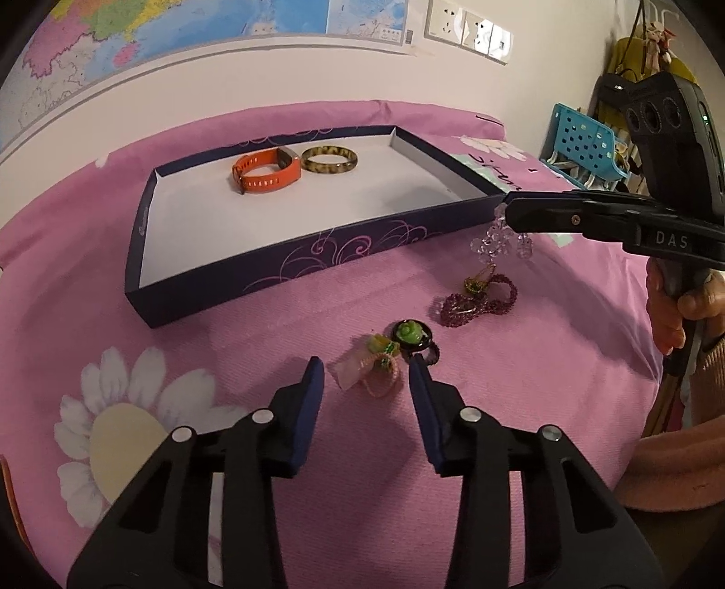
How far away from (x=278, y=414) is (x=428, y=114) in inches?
19.73

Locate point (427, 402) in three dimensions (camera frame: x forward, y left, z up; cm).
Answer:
(8.7, -2.1, -3.6)

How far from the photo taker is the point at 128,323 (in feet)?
0.404

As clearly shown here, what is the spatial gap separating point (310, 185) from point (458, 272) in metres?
0.147

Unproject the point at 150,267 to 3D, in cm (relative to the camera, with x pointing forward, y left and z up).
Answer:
(15.1, 14.8, 1.9)

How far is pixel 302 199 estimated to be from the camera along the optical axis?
0.215m

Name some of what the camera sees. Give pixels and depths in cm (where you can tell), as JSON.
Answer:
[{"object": "clear bead bracelet", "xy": [496, 242]}, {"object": "pink ring", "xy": [378, 371]}, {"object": "pink bedspread", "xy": [226, 362], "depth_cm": 12.1}]

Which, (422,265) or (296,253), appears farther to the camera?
(422,265)

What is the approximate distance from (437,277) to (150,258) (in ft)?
0.661

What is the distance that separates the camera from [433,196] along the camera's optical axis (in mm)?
247

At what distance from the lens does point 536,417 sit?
11.6cm

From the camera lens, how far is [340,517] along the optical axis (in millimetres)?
83

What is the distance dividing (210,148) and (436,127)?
375 mm

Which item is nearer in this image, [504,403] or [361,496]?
[361,496]

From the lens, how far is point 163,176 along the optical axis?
0.669ft

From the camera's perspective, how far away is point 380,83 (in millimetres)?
345

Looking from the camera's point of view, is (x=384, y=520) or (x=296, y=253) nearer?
(x=384, y=520)

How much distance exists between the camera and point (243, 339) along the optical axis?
131 mm
